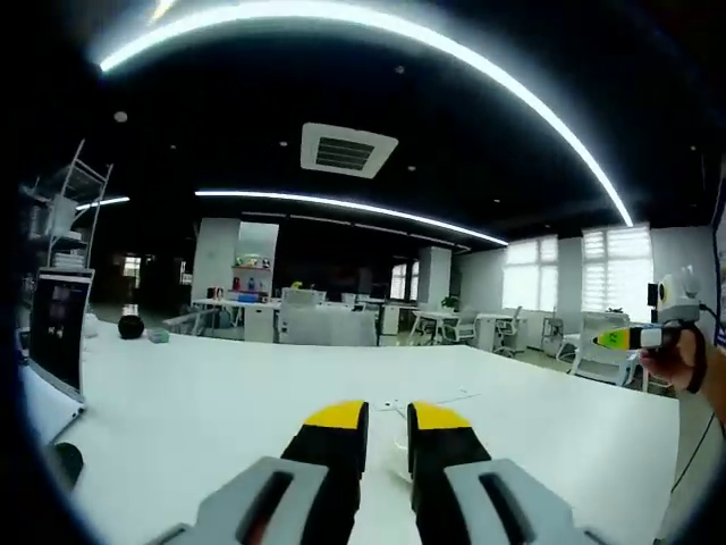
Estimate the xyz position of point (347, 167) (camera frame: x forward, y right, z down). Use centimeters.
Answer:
(255.3, -39.8, -151.7)

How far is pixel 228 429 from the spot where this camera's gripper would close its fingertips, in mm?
359

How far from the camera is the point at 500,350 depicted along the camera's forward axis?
4.40m

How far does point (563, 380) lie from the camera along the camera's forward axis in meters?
0.61

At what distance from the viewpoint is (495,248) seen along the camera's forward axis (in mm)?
5869

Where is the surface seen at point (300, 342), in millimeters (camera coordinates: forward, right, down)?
(1104, -394, 231)

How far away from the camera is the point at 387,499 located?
0.703ft

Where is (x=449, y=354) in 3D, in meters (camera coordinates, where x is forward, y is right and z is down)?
(1.049, 0.317, 0.277)

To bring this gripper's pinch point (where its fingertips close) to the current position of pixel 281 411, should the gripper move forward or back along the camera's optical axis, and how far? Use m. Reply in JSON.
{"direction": "forward", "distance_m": 0.285}

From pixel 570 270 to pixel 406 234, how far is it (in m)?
3.97

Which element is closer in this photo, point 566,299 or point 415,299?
point 566,299

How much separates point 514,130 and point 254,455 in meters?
2.73

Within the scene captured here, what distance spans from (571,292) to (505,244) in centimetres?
221.1

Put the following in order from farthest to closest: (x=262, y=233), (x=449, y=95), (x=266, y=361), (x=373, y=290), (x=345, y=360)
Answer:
(x=373, y=290) → (x=262, y=233) → (x=449, y=95) → (x=345, y=360) → (x=266, y=361)

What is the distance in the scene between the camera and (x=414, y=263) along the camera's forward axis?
6.09 metres

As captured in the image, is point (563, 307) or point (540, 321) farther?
point (540, 321)

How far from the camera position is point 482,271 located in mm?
6234

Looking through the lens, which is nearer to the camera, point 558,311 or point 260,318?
point 260,318

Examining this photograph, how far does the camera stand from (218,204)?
157.33 inches

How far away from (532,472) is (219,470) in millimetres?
445

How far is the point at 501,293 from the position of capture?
18.419 feet

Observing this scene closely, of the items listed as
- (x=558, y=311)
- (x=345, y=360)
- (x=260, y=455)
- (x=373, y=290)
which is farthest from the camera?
(x=373, y=290)

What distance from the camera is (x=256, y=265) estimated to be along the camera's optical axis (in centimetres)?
362.2

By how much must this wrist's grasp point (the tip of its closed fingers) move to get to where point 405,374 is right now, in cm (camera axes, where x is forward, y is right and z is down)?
(61.4, 8.1, 20.4)

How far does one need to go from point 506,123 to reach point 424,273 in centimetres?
463.2

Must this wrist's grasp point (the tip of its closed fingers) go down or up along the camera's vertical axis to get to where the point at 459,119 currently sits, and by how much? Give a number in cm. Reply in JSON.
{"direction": "up", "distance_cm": 167.8}

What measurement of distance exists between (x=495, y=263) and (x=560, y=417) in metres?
6.18
